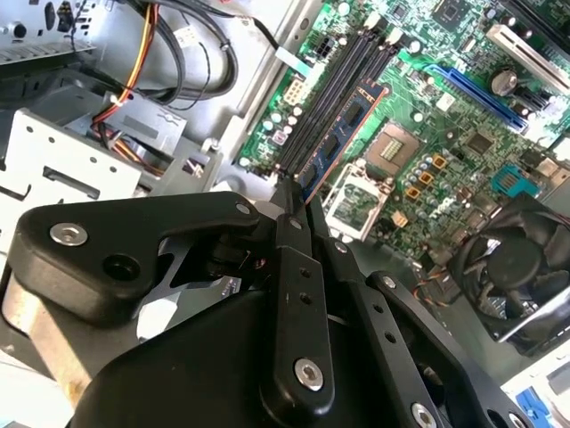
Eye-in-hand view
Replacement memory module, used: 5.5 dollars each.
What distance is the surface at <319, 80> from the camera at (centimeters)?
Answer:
About 29.1 centimeters
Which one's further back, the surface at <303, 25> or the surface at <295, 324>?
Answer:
The surface at <303, 25>
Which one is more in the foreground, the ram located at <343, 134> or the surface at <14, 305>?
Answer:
The surface at <14, 305>
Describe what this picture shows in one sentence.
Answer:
A black robotic gripper is reaching into an open computer case, with its fingertips close to a memory module on a green motherboard.
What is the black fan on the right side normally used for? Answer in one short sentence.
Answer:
It moves air to keep the computer's parts cool.
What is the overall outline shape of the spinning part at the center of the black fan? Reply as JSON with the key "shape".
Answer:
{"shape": "round"}
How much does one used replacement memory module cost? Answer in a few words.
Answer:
5.5 dollars
